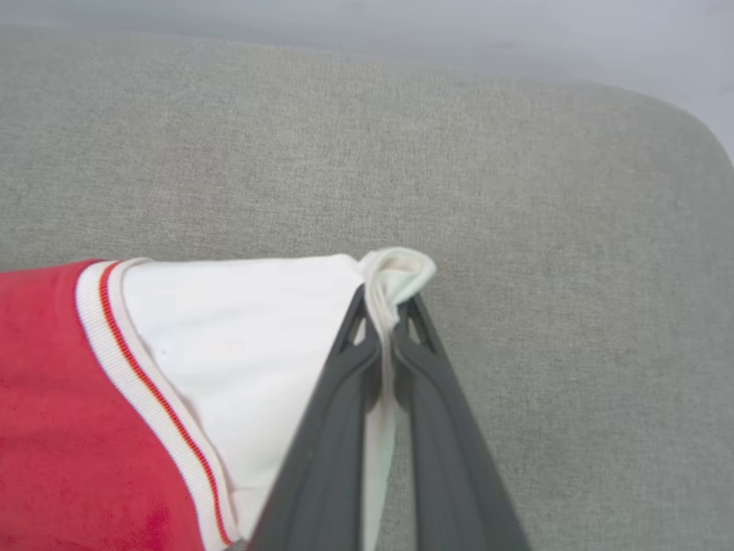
Prompt: How far does the camera sit from the surface at (635, 209) (millimeters)? No need to be exact.
Response: 251

Prompt: So how far away from us is the surface at (351, 188) in this picture (millimeters)? No need to be exact.
Response: 240

Prompt: How far is the surface at (413, 147) from me, looking through this camera (millimeters)? No need to be exact.
Response: 255

Prompt: From the camera, how far is the surface at (628, 53) (millimeters)? No need to be exact.
Response: 419

Prompt: Say the depth of the surface at (494, 132). Use millimeters. No need to be exact.
Response: 265

